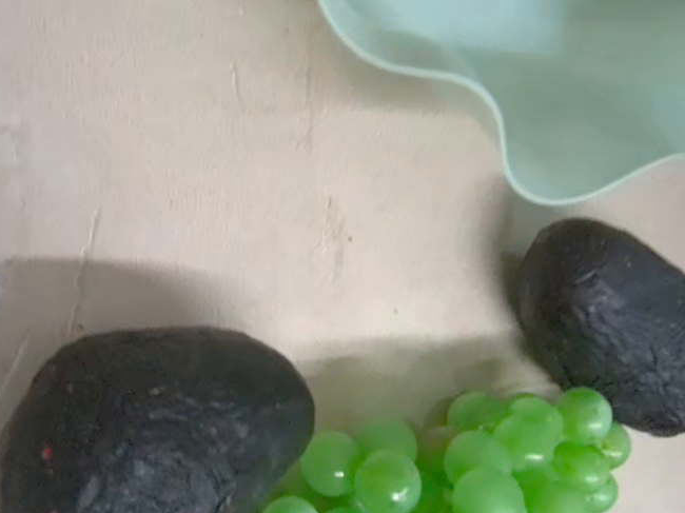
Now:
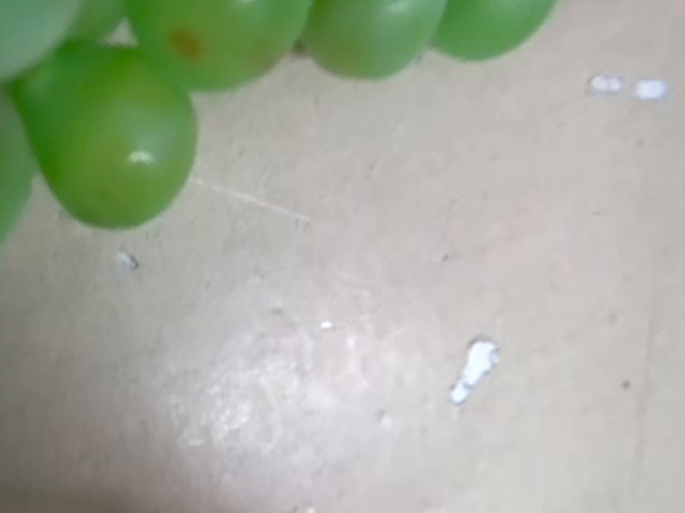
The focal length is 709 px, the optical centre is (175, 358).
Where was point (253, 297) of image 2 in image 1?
out of view
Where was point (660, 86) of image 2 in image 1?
out of view
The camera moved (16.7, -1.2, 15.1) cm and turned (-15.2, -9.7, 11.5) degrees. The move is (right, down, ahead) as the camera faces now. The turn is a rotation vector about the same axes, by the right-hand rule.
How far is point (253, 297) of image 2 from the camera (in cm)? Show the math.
Match in image 1: out of view, so can't triangulate
Depth by eye ≈ 10.8 cm
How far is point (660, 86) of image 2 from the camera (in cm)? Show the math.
Match in image 1: out of view, so can't triangulate
Depth by eye ≈ 11.9 cm
